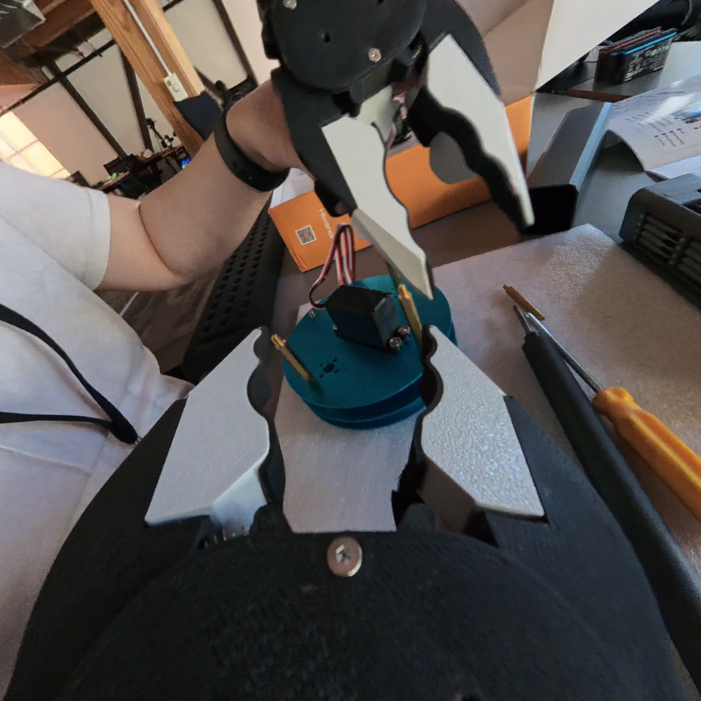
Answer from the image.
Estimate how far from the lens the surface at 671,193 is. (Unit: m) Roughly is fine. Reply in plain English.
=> The surface at 671,193 sits 0.19 metres from the camera.
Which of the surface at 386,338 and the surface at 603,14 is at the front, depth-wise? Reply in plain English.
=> Of the surface at 603,14 and the surface at 386,338, the one nearer the lens is the surface at 386,338.
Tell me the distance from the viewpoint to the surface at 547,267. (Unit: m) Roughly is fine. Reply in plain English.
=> The z-distance from the camera to the surface at 547,267 is 0.24 metres.
